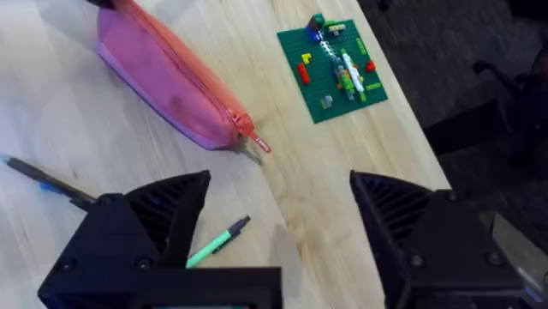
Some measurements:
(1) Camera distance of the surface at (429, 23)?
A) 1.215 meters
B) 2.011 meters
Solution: B
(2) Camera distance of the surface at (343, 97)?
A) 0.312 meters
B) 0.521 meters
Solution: B
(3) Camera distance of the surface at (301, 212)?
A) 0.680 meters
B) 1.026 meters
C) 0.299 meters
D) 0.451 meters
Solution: D
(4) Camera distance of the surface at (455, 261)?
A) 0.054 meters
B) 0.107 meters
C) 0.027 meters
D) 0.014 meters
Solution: B
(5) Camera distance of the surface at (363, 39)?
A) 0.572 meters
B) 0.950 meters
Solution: A
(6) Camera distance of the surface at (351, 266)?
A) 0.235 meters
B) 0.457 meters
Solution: B
